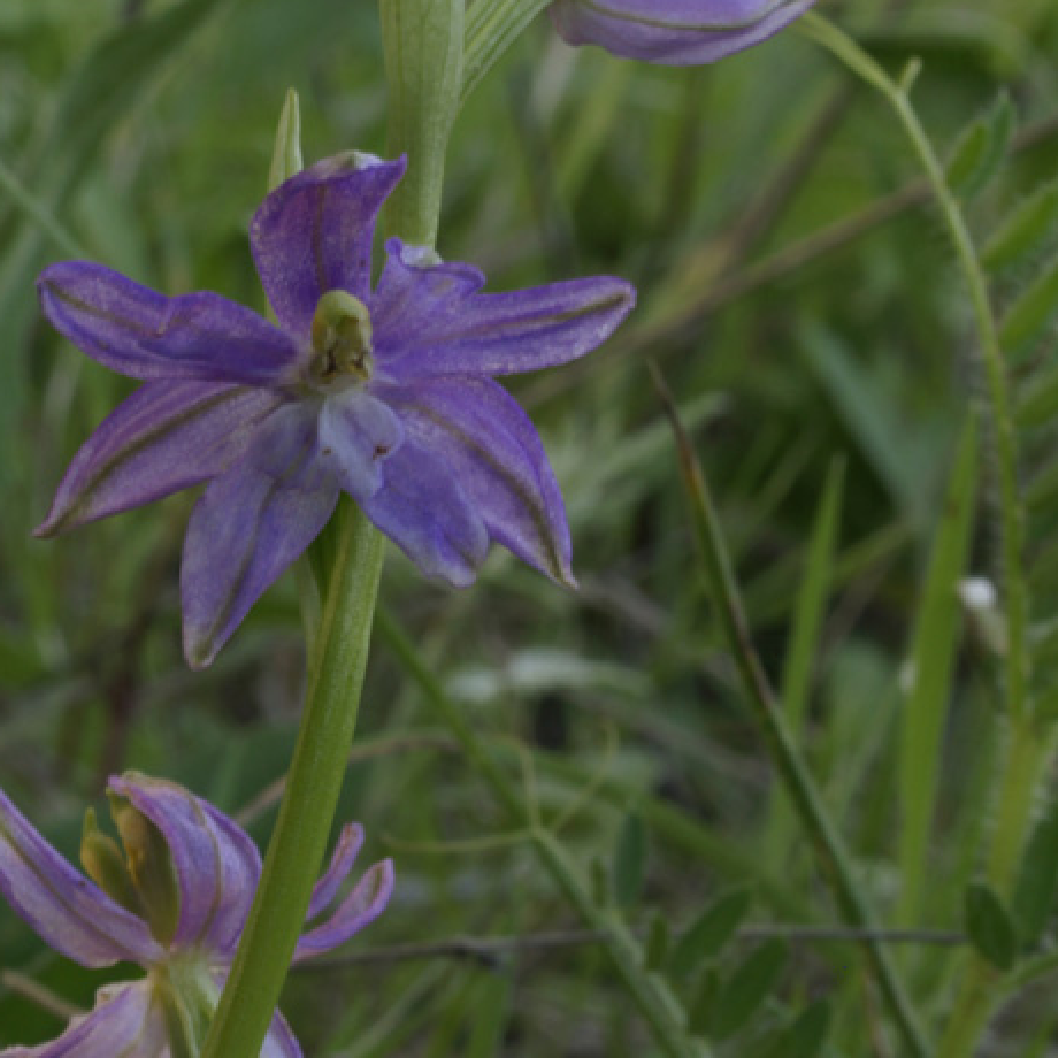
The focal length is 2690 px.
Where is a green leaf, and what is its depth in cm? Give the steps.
Location: (934, 675)
Endpoints: (902, 923), (971, 412)
Span in the image = sqrt((971 - 902)**2 + (923 - 412)**2) = 516 px
Real span ~ 3.6 cm
Depth = focal length * real span / span in the image = 2690 * 3.6 / 516 = 18.8 cm
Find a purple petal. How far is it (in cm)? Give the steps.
Location: (484, 323)
Endpoints: (373, 320), (629, 311)
Span in the image = sqrt((629 - 373)**2 + (320 - 311)**2) = 256 px
Real span ~ 1.3 cm
Depth = focal length * real span / span in the image = 2690 * 1.3 / 256 = 13.7 cm
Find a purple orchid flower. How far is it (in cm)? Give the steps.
Location: (327, 399)
Endpoints: (83, 445), (617, 325)
Span in the image = sqrt((617 - 83)**2 + (445 - 325)**2) = 547 px
Real span ~ 2.8 cm
Depth = focal length * real span / span in the image = 2690 * 2.8 / 547 = 13.8 cm
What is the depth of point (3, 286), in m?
0.24
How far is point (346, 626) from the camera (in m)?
0.13
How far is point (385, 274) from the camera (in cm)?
13.3
